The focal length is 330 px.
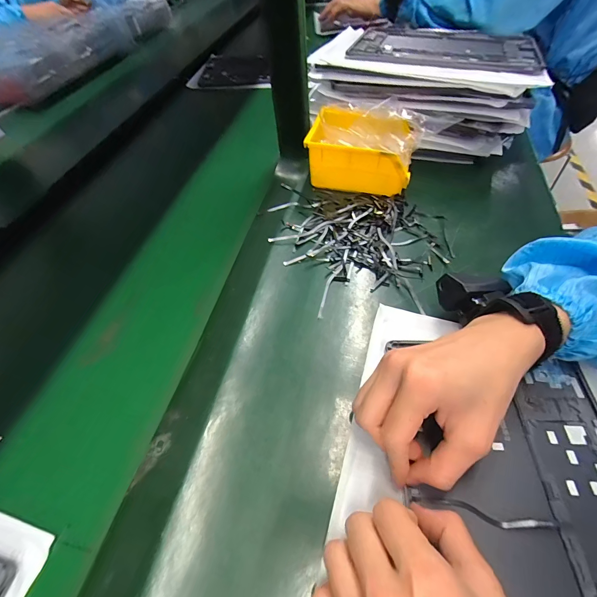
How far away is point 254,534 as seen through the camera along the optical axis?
0.793 ft

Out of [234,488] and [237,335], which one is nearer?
[234,488]

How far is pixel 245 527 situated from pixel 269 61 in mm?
501

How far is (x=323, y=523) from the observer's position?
24.5 centimetres

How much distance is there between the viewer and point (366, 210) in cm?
42.5

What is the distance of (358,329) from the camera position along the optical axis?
332 mm

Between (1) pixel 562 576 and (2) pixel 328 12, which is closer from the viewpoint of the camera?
(1) pixel 562 576

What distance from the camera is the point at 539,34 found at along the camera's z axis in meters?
0.732

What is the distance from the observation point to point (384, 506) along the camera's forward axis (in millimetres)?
204

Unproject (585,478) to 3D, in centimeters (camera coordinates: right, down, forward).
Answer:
(21.6, 13.5, 24.7)

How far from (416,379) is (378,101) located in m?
0.424

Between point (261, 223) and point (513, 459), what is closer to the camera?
point (513, 459)

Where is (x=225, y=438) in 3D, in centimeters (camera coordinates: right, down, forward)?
(-6.0, 11.5, 27.7)

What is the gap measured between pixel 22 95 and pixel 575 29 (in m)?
1.249

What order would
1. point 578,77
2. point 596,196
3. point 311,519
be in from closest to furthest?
point 311,519
point 578,77
point 596,196

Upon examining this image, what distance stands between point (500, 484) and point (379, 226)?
0.934 feet

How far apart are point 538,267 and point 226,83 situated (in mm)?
729

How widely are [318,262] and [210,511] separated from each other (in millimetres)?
258

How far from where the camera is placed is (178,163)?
0.873 m

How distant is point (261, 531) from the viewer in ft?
0.796

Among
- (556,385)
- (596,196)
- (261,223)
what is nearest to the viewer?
(556,385)

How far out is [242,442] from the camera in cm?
27.6

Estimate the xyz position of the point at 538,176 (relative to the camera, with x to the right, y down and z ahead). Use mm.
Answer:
(337, -172, 447)
